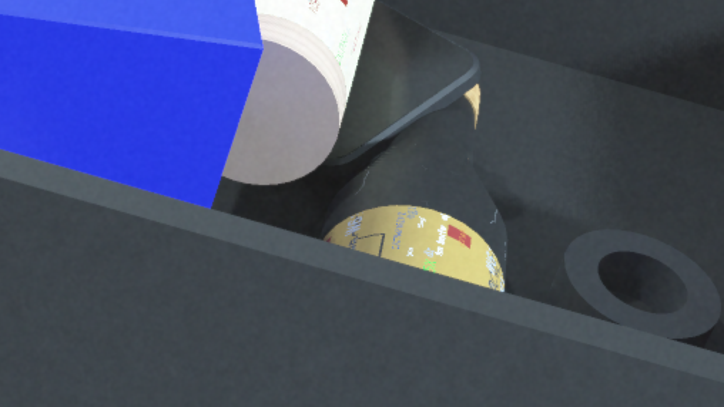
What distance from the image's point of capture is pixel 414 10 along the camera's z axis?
65.7 centimetres

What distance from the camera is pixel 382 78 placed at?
53.2 centimetres

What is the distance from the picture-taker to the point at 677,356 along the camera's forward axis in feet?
0.82

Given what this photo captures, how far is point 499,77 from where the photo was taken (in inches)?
25.26

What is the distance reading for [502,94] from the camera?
63.1 cm

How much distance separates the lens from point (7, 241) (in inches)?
9.82

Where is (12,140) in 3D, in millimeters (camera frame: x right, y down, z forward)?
(-85, -15, 358)

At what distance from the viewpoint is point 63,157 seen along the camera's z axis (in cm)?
36.5

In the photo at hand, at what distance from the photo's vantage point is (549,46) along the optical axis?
65.8 cm

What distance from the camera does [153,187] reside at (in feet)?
1.24
